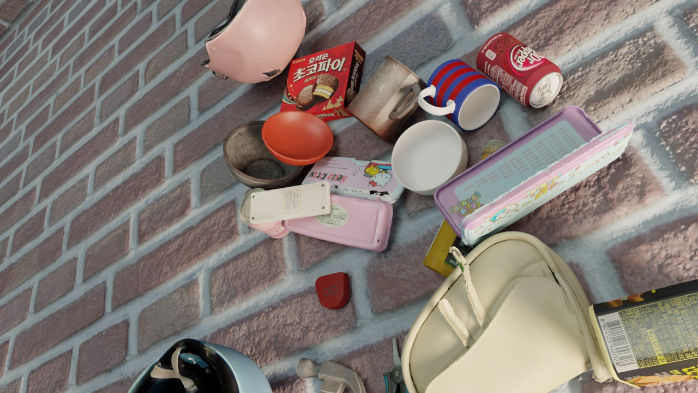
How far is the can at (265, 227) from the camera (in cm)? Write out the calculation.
Endpoints: (248, 190), (277, 238)
True size: about 9.6 cm
Apparent size = sqrt((277 - 248)^2 + (238 - 190)^2) = 56 px
Focal length: about 500 px
Distance = focal length * true size / apparent size = 500 * 9.6 / 56 = 85.7 cm
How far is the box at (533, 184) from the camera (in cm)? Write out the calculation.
Endpoints: (453, 230), (629, 121)
True size: about 23.6 cm
Apparent size = sqrt((629 - 453)^2 + (230 - 121)^2) = 207 px
Distance = focal length * true size / apparent size = 500 * 23.6 / 207 = 57.0 cm
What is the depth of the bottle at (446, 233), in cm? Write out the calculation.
Endpoints: (503, 142), (438, 273)
True size: about 19.0 cm
Apparent size = sqrt((503 - 438)^2 + (273 - 142)^2) = 146 px
Distance = focal length * true size / apparent size = 500 * 19.0 / 146 = 65.1 cm
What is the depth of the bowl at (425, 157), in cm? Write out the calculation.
Endpoints: (397, 180), (458, 132)
True size: about 10.9 cm
Apparent size = sqrt((458 - 397)^2 + (180 - 132)^2) = 78 px
Distance = focal length * true size / apparent size = 500 * 10.9 / 78 = 69.9 cm
